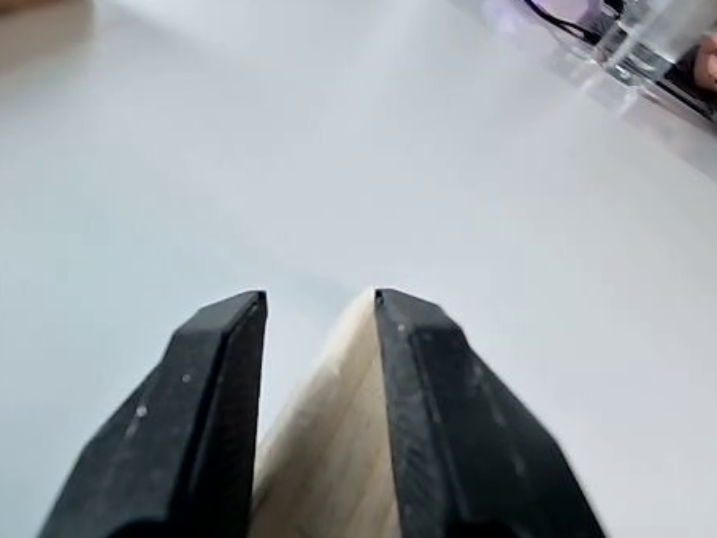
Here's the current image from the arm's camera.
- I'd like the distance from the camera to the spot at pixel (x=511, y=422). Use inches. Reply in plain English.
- Judging by eye, the spot at pixel (x=511, y=422) is 2.5 inches from the camera.
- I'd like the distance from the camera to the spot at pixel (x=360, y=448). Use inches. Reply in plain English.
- Judging by eye, the spot at pixel (x=360, y=448) is 3.8 inches from the camera.
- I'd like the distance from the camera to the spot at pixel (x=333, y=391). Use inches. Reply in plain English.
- Judging by eye, the spot at pixel (x=333, y=391) is 4.1 inches from the camera.
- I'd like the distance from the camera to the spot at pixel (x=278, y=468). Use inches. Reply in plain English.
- Judging by eye, the spot at pixel (x=278, y=468) is 3.6 inches from the camera.
